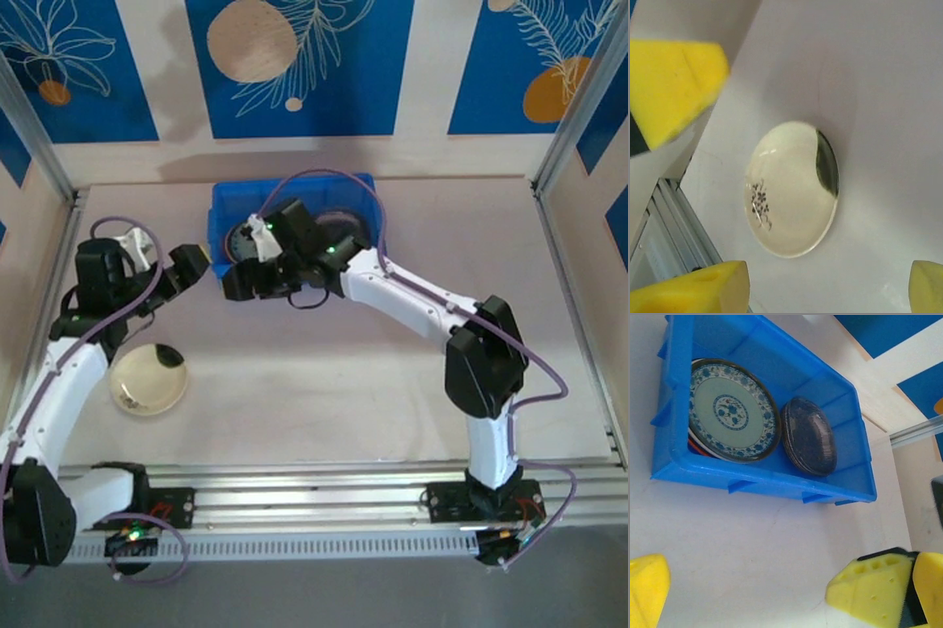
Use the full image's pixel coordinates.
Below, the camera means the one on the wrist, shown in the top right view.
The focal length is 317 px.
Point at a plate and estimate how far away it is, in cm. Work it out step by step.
Position in the image: (790, 189)
Opposite edges: (788, 257), (795, 121)
Span in pixels = √((795 − 788)² + (257 − 121)²) = 136 px
Real span ≈ 15.0 cm
Depth = focal length × real span / span in pixels = 317 × 15.0 / 136 = 35.0 cm
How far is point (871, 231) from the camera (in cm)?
29.6
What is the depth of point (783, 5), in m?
0.423
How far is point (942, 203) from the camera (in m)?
0.258
